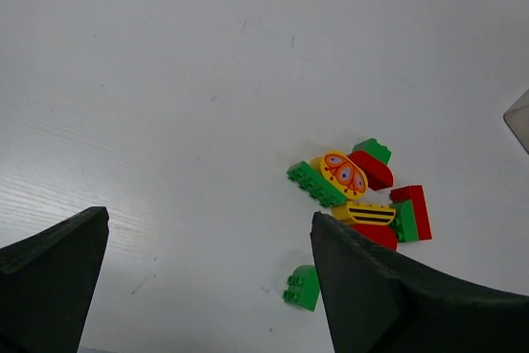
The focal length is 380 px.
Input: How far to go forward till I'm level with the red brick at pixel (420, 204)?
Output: 0.168 m
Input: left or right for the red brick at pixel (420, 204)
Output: Right
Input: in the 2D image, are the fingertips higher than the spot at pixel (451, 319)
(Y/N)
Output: Y
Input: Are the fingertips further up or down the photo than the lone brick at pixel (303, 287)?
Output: Up
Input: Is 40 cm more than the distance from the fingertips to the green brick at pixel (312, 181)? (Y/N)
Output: Y
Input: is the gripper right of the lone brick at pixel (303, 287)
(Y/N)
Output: N
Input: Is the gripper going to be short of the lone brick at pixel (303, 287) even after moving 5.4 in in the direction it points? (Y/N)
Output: N
